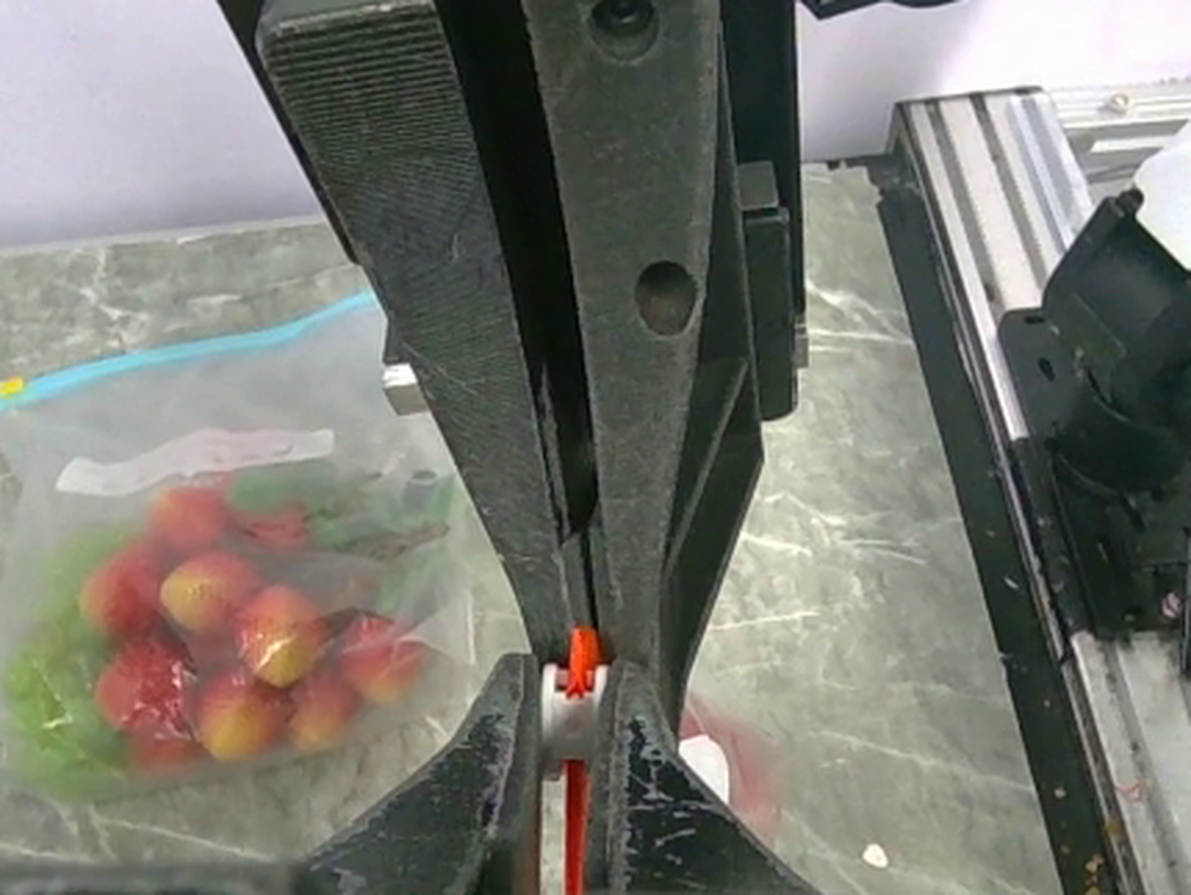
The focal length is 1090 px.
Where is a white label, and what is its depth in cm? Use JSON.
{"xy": [209, 450], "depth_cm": 50.1}
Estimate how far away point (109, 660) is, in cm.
44.5
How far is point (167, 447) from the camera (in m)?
0.507
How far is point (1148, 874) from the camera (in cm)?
44.0
